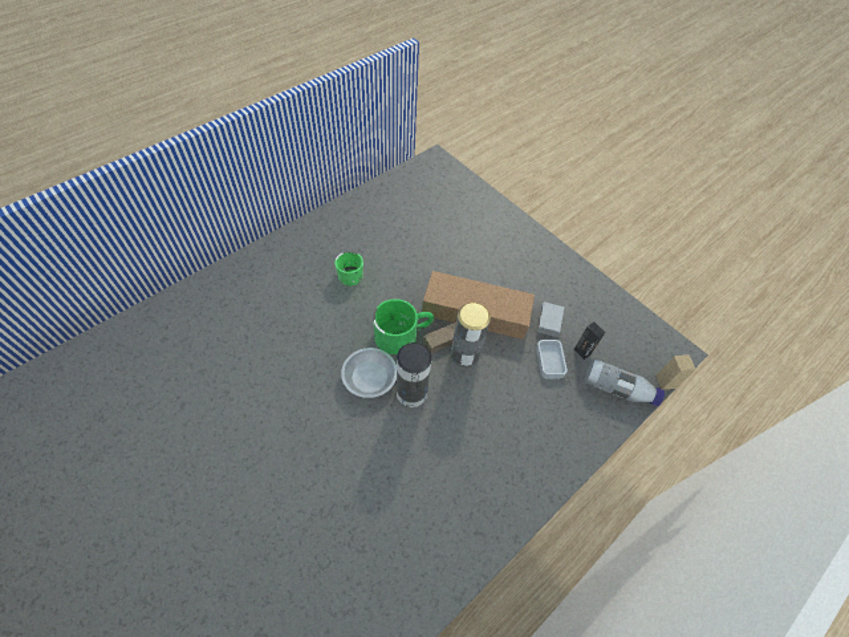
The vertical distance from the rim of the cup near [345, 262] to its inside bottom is 0.04m.
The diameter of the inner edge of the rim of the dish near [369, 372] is 0.09m.
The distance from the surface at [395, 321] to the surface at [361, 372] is 0.12m.
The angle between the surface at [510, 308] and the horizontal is 0°.
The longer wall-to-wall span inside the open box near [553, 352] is 0.06m.
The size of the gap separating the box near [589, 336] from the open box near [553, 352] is 0.03m.
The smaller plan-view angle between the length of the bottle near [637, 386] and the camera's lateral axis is 23°.
